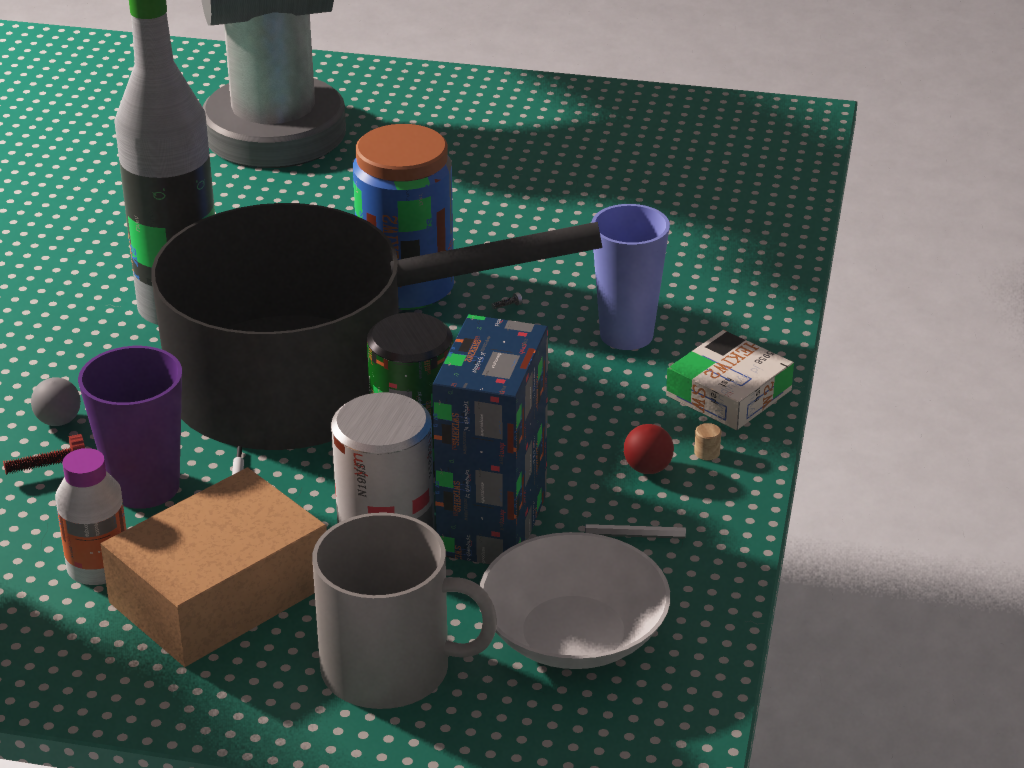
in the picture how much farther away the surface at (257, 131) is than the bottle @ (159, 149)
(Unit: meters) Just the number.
0.32
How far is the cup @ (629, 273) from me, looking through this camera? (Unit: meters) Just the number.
1.80
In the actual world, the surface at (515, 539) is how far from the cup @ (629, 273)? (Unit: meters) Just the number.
0.30
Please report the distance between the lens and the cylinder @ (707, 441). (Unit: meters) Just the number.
1.71
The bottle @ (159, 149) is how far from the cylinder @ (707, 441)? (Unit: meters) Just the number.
0.51
